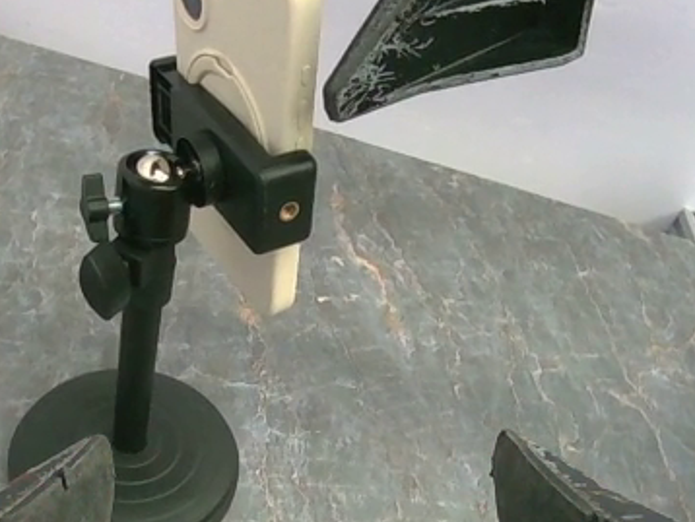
does the phone stand at (177, 460) fall within 11 centimetres of gripper tips
True or false? false
